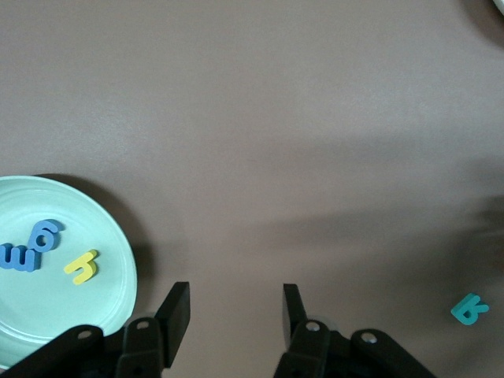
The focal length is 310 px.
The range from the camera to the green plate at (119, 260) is 12 inches.
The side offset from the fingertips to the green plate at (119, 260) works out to 5 inches to the left.
